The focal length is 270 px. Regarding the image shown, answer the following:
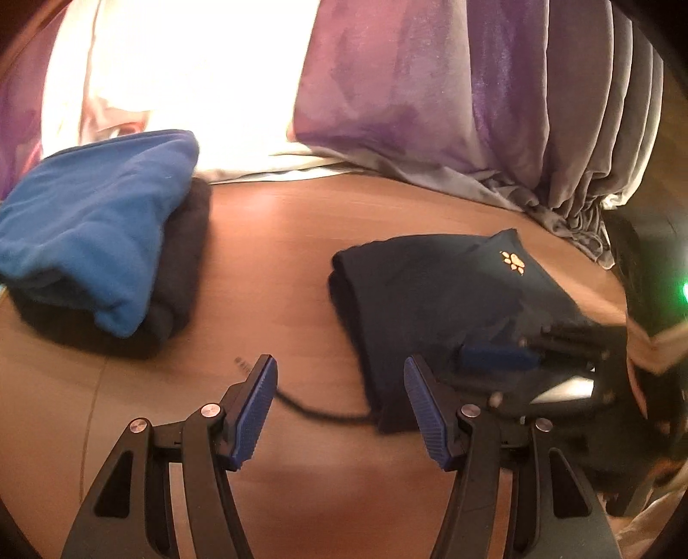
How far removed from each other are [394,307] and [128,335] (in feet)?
0.542

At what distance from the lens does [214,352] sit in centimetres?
16.1

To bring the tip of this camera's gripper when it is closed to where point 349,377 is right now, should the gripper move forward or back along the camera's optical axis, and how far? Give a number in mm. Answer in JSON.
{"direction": "forward", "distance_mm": 37}

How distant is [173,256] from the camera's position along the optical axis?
15.7cm

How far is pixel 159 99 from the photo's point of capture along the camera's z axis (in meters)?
0.230

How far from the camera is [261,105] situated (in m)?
0.303

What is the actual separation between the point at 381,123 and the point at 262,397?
0.381 metres

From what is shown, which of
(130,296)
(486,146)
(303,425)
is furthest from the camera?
(486,146)

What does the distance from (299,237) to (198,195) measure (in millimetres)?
111

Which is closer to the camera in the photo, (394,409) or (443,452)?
(443,452)

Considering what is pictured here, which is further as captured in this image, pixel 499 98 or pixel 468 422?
pixel 499 98

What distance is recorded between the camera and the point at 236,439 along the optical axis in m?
0.065

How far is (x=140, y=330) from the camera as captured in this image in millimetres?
122

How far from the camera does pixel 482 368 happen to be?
0.153 m

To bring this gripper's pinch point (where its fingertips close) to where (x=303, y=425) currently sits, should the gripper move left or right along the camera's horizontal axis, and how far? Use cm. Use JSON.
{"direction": "left", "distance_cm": 2.2}

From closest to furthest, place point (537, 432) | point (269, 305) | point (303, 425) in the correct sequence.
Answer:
point (537, 432), point (303, 425), point (269, 305)

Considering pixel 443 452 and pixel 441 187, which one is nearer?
pixel 443 452

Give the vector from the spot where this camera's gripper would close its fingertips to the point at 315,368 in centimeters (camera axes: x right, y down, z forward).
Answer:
(-1.7, 1.6, 3.8)

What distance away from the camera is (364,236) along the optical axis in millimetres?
280

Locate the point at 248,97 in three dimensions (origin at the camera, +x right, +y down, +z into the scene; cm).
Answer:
(-13.3, -27.5, 28.9)

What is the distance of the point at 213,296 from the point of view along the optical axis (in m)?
0.192

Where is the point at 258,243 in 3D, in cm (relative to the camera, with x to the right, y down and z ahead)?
(-8.0, -4.5, 24.4)

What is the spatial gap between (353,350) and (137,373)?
155 millimetres

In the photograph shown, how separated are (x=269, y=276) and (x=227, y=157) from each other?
22.7cm

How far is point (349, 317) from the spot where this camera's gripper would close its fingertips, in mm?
72

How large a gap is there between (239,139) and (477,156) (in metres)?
0.420

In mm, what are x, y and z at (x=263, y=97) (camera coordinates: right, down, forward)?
(-112, -277, 296)
